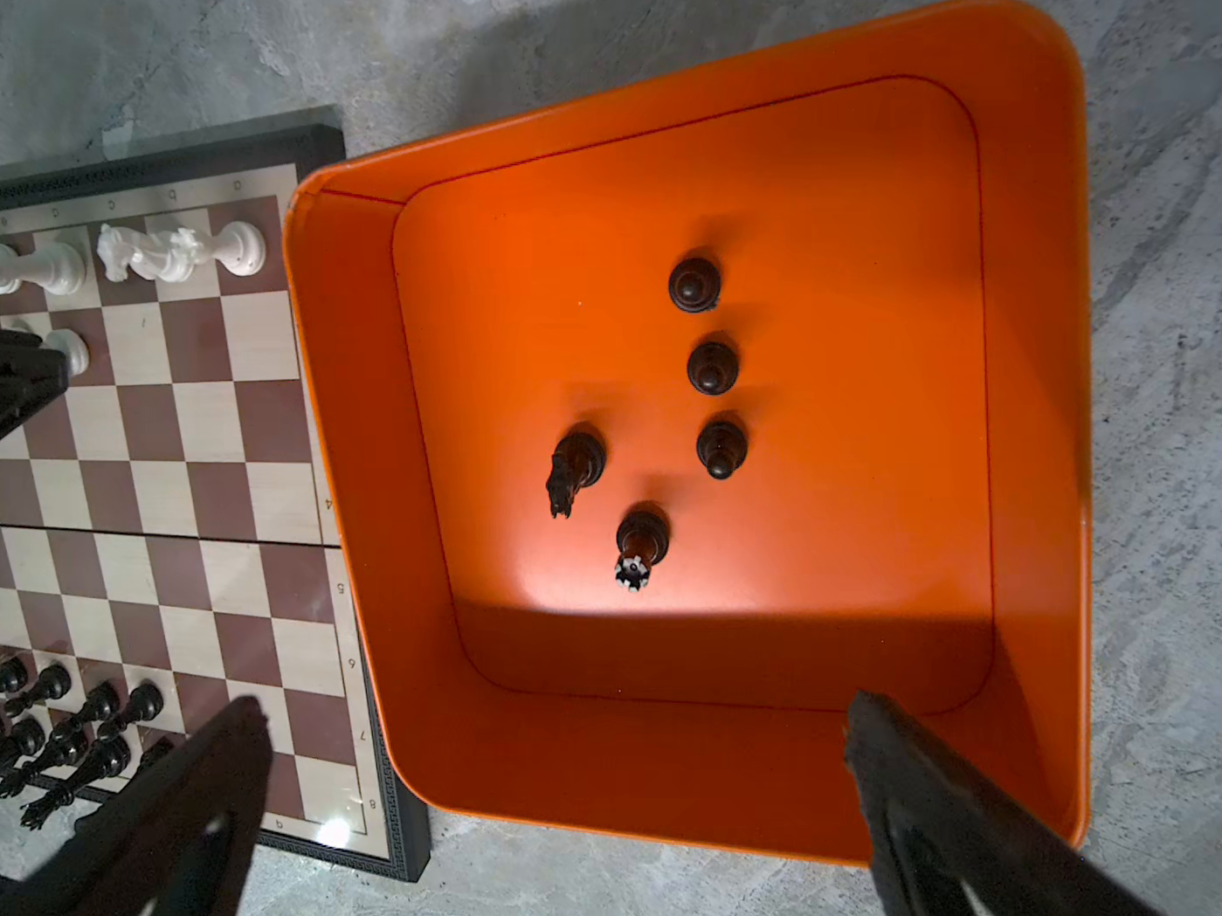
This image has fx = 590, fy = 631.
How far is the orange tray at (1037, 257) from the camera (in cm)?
14.0
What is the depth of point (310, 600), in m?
0.238
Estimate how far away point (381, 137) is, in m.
0.210
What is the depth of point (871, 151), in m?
0.165
